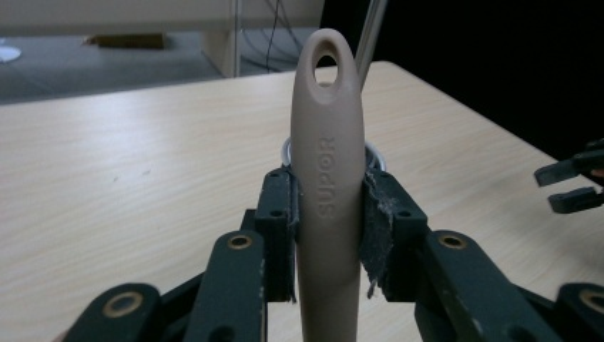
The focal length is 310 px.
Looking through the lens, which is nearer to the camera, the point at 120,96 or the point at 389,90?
the point at 120,96

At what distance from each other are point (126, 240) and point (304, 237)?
263 millimetres

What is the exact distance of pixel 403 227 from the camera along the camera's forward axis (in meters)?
0.073

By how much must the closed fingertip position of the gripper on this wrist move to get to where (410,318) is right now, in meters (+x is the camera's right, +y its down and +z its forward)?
(0.091, 0.129, 0.172)

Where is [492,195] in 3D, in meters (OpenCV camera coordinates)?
(0.279, 0.036, 0.451)

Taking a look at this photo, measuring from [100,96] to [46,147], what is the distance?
128 mm

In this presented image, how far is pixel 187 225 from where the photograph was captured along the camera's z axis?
12.47 inches

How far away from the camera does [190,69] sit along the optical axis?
2.011m

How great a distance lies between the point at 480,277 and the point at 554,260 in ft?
1.410

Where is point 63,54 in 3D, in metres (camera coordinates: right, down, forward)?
(-1.460, -0.712, 1.874)

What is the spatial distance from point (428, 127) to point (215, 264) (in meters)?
0.578

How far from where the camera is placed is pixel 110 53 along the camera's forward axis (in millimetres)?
1989

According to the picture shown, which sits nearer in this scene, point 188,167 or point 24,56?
point 188,167

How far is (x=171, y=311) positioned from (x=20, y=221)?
0.326 meters

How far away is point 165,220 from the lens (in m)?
0.317

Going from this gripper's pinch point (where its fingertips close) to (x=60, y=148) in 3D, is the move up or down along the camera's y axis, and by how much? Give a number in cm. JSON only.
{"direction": "up", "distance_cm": 3.4}

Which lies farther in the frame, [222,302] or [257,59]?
[257,59]

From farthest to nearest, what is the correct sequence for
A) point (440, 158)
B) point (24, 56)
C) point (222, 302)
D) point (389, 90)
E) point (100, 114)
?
point (24, 56), point (389, 90), point (440, 158), point (100, 114), point (222, 302)

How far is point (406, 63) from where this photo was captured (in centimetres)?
141.8

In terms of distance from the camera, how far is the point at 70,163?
352 mm

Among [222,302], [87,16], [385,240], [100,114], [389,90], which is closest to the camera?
[222,302]

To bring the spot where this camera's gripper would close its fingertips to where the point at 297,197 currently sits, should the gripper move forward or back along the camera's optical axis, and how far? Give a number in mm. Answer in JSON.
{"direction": "back", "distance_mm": 24}

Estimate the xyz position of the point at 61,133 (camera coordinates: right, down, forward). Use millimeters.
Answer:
(-303, -48, 387)

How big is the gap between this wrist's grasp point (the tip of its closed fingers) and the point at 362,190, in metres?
0.020

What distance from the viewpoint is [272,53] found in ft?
7.706

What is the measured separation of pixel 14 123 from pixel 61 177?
12.8cm

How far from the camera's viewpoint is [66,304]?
9.52 inches
